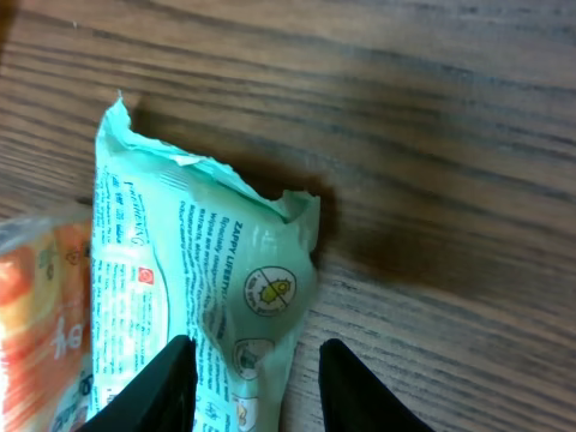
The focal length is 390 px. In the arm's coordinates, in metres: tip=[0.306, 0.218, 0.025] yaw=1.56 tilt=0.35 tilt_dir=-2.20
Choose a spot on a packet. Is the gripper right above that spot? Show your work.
Packet: at (205, 271)
Going straight down, the gripper lands at: (265, 348)
Offset right in the picture ≈ -0.014 m
Offset up in the picture ≈ 0.020 m
Picture right, in the arm's axes = (cos(yaw), sin(yaw)) = (cos(1.56), sin(1.56)) = (0.011, 1.000)
Picture up, in the arm's axes = (-sin(yaw), cos(yaw)) = (-1.000, 0.011)
Move = offset right · picture right + offset up · picture up = -0.014 · (0.011, 1.000) + 0.020 · (-1.000, 0.011) = (-0.020, -0.014) m
New position = tip + move = (0.306, 0.218) + (-0.020, -0.014) = (0.286, 0.204) m
Length of the move = √((-0.020)² + (-0.014)²) = 0.024 m
Lined up (within 0.02 m)? 0.024 ≥ 0.02, so no
